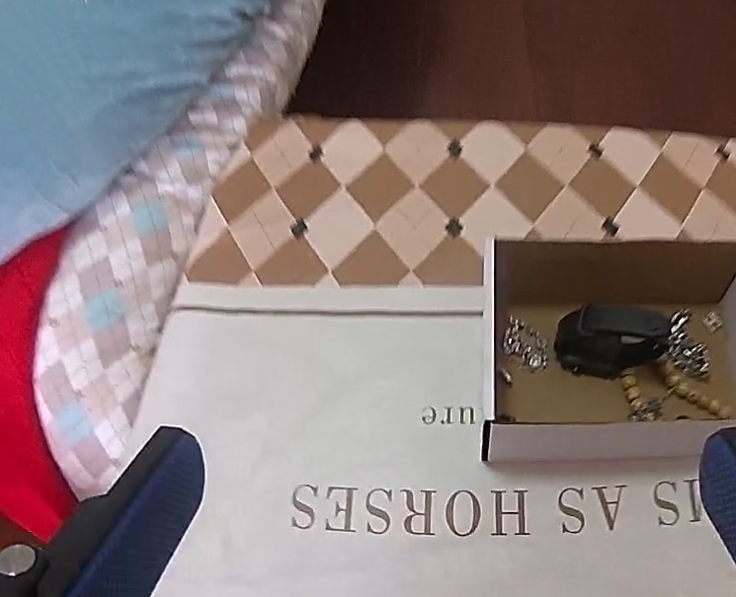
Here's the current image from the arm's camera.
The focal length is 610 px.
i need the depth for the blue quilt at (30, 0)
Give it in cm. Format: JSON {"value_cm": 41.6}
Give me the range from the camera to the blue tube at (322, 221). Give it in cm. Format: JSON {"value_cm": null}
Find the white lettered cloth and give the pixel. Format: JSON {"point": [346, 444]}
